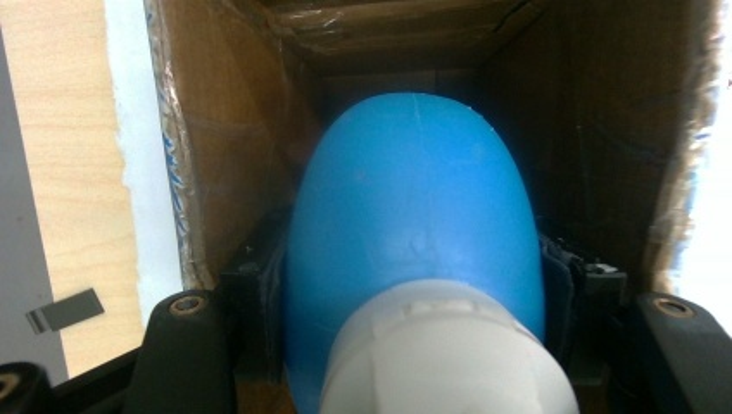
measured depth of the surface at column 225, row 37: 9.2 cm
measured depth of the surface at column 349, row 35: 14.4 cm
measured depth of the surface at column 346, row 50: 16.4 cm
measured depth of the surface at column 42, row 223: 26.3 cm
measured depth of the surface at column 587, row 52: 9.7 cm
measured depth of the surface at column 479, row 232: 7.6 cm
